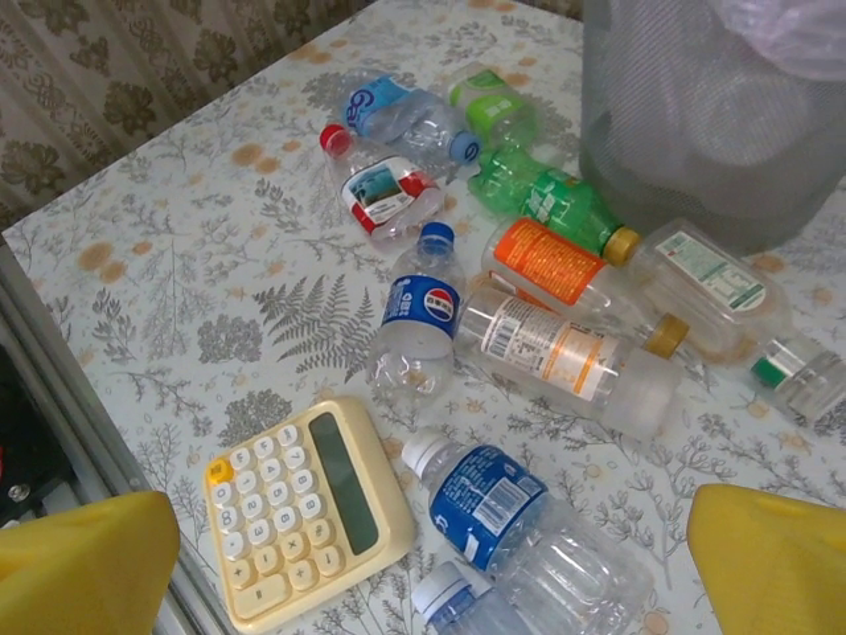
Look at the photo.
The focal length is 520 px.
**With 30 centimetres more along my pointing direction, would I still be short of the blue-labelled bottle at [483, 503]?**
nope

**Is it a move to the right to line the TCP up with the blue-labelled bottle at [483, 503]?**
yep

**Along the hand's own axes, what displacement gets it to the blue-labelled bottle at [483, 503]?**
right by 3.2 centimetres, down by 14.8 centimetres, forward by 15.1 centimetres

